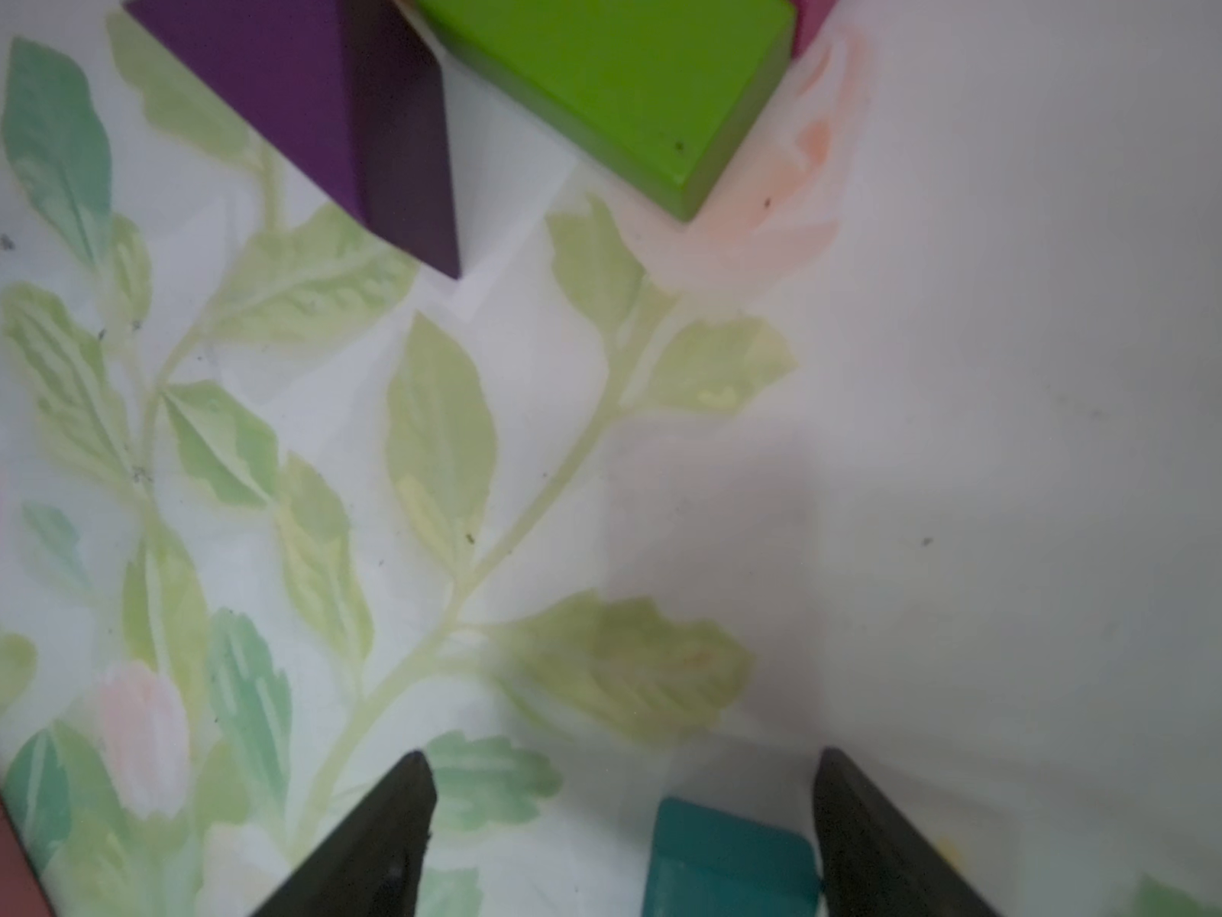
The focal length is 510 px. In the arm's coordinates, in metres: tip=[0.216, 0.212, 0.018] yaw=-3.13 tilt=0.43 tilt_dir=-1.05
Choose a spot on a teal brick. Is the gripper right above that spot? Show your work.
Teal brick: at (730, 859)
Spot straight below the gripper: (634, 742)
Error right in the picture ≈ 0.020 m
Error up in the picture ≈ -0.010 m
Picture right, in the arm's axes = (cos(yaw), sin(yaw)) = (cos(-3.13), sin(-3.13)) = (-1.000, -0.012)
Picture up, in the arm's axes = (-sin(yaw), cos(yaw)) = (0.012, -1.000)
Move = error right · picture right + error up · picture up = 0.020 · (-1.000, -0.012) + (-0.010) · (0.012, -1.000) = (-0.020, 0.010) m
Target = tip + move = (0.216, 0.212) + (-0.020, 0.010) = (0.196, 0.222) m
Distance to move = √((-0.020)² + 0.010²) = 0.022 m
Lined up (within 0.02 m)? 0.022 ≥ 0.02, so no
